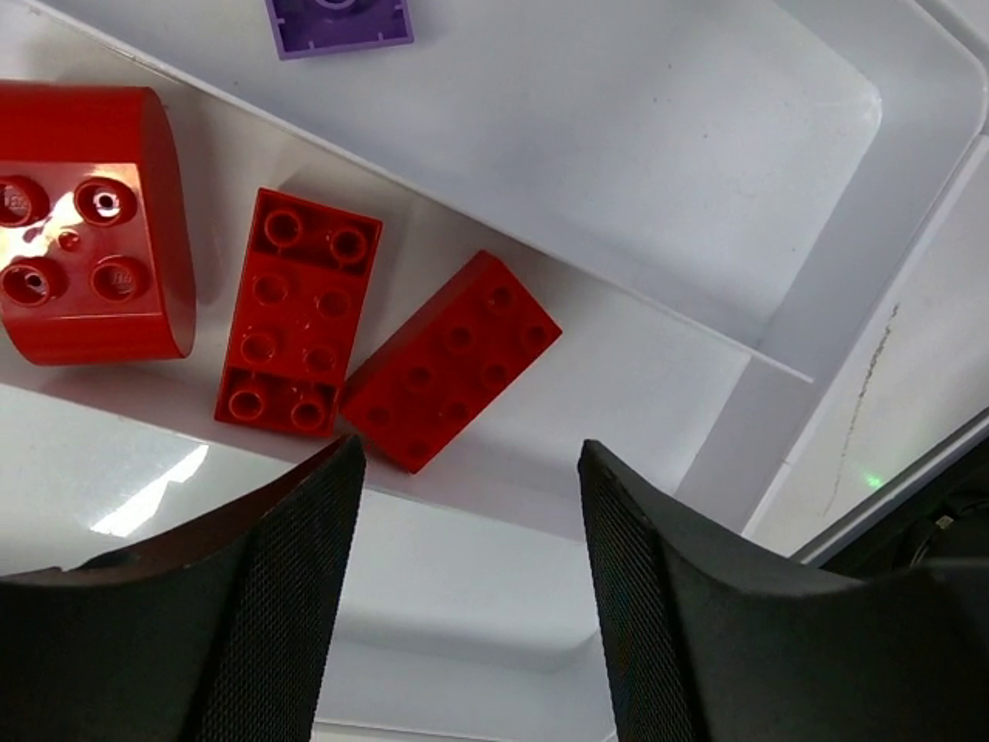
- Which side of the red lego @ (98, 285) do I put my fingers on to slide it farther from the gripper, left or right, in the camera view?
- right
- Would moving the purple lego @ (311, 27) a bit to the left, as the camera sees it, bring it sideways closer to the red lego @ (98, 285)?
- yes
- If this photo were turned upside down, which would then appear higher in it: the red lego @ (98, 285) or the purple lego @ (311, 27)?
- the red lego
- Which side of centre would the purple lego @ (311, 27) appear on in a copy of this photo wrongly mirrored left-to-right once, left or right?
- right
